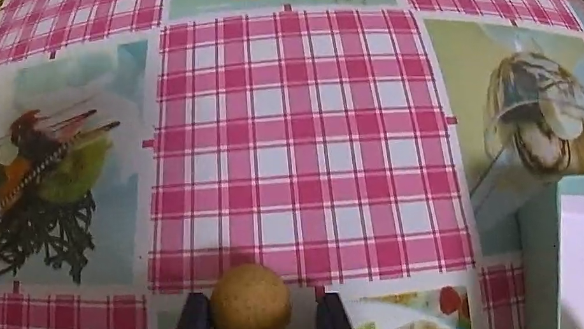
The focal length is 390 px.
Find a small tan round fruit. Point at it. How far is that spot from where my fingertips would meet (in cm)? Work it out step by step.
Where the fingertips would meet: pixel (262, 311), depth ≈ 12.9 cm
Small tan round fruit: pixel (248, 296), depth ≈ 10.9 cm
Ahead = object depth − fingertip depth = 10.9 − 12.9 = -2.0 cm
Right of the fingertips ≈ -0.4 cm
Down from the fingertips ≈ -1.0 cm
Straight-line distance = √(ahead² + right² + down²) = √((-2.0)² + (-0.4)² + (-1.0)²) = 2.3 cm
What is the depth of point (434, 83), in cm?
14.9
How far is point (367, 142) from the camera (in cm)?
14.5
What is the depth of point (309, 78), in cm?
15.4
